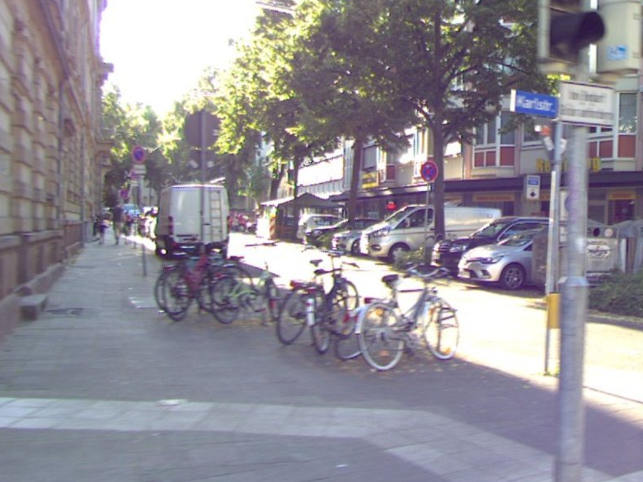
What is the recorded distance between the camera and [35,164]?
1567 cm

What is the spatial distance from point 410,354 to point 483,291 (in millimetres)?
9035

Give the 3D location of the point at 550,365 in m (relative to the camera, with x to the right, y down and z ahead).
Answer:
(2.34, 1.22, 8.09)

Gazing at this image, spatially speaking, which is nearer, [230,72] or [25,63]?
[25,63]

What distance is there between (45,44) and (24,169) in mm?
2743

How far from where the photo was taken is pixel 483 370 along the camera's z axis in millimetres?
7921

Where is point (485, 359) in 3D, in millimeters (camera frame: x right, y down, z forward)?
(1776, 1230, 8665)

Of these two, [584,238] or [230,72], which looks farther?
[230,72]

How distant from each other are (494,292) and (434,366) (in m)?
9.10

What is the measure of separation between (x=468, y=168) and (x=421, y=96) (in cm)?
1060

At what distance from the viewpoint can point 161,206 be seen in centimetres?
2842

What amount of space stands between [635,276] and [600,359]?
6689mm

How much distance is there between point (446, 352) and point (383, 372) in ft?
4.30

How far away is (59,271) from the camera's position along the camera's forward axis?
19.4 metres

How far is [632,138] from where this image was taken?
1138 inches

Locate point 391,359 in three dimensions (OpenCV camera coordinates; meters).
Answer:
(0.73, 1.16, 8.24)

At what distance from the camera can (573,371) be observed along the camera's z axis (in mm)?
8075

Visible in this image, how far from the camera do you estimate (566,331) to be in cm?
1106

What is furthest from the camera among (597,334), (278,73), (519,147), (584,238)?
(519,147)

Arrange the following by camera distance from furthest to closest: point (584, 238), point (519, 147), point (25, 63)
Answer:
point (519, 147)
point (584, 238)
point (25, 63)

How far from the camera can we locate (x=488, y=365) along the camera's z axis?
8.32 metres

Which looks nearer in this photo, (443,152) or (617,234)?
(617,234)

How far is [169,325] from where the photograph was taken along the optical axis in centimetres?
1089
